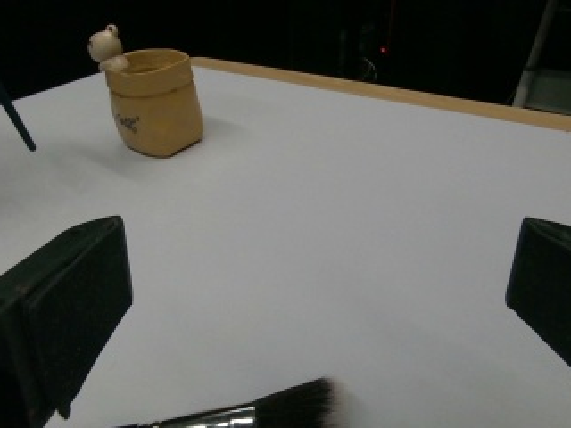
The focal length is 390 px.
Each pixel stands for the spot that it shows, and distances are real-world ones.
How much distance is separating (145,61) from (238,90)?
14.7 cm

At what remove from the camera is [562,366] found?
0.549 ft

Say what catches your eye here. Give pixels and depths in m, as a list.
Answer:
- black-bristled brush (281, 407): 0.146 m
- tan bear-faced pot (154, 100): 0.320 m

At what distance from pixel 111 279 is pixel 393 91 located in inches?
19.23

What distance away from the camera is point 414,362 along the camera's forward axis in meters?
0.17

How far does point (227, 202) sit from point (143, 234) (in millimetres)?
63

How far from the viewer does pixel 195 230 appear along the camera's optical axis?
0.26 metres

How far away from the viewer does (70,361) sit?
0.225 ft

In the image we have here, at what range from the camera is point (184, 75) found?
327 mm

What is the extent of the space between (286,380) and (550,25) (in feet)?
5.31

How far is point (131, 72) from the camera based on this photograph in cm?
35.4

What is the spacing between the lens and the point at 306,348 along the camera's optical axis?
7.17 inches

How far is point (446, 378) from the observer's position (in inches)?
6.54

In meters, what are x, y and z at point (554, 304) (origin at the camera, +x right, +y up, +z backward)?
(0.051, -0.017, -0.074)

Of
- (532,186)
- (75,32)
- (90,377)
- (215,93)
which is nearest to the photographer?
(90,377)

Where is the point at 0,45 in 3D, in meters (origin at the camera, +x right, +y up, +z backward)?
(-0.665, 0.394, -0.893)

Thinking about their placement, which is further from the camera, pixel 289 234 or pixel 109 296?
pixel 289 234

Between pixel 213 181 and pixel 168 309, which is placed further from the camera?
pixel 213 181
